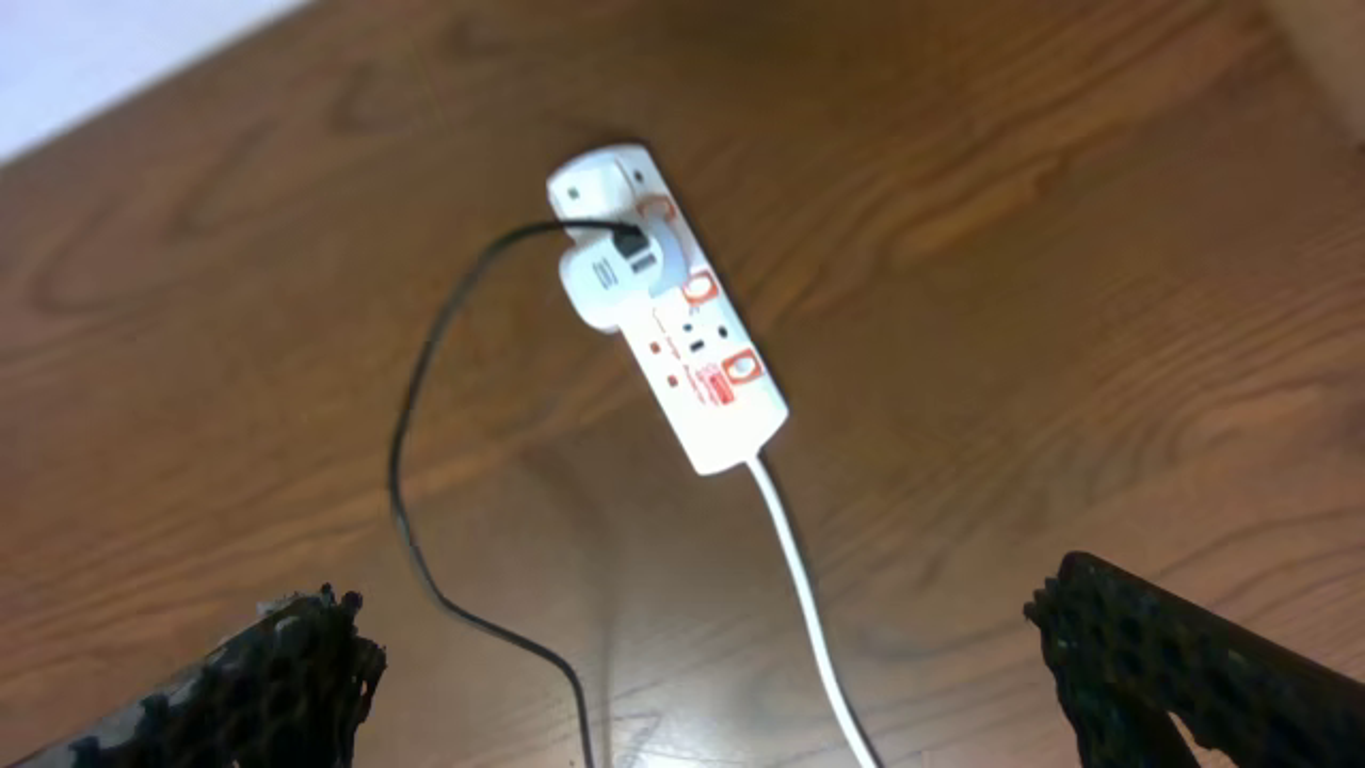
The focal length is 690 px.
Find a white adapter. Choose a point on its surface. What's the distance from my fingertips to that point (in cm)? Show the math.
Where the fingertips would meet: at (674, 635), depth ≈ 9.5 cm
White adapter: at (643, 284), depth ≈ 38.1 cm
Forward = object depth - fingertip depth = 38.1 - 9.5 = 28.6 cm
Right of the fingertips ≈ -1.8 cm
Down from the fingertips ≈ -8.8 cm
Distance = sqrt(forward^2 + right^2 + down^2) = sqrt(28.6^2 + (-1.8)^2 + (-8.8)^2) = 30.0 cm
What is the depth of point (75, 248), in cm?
47.4
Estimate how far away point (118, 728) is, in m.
0.062
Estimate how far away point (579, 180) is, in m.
0.418
